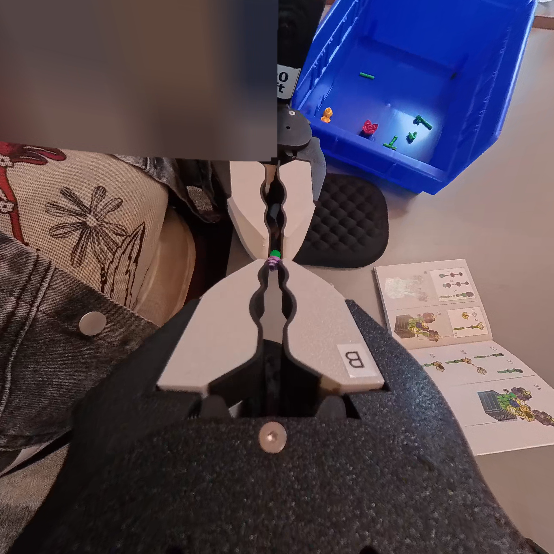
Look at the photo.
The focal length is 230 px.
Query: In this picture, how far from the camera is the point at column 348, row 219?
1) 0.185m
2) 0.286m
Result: 2
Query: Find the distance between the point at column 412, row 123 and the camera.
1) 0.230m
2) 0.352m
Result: 2
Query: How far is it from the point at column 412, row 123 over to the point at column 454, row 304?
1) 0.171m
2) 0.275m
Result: 2
